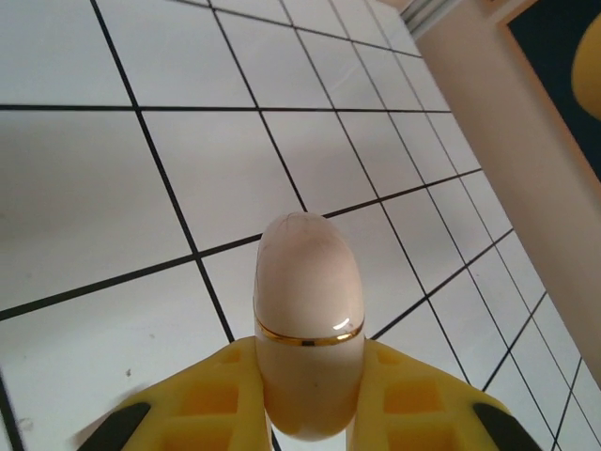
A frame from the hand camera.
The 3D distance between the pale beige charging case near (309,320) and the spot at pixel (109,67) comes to 233 millimetres.
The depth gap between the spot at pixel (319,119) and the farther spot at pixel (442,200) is 92 millimetres.
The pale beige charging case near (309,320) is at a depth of 65 millimetres.
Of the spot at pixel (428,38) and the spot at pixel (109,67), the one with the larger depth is the spot at pixel (428,38).
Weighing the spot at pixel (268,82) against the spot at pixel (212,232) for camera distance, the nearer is the spot at pixel (212,232).
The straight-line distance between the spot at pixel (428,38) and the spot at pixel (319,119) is 420 millimetres.
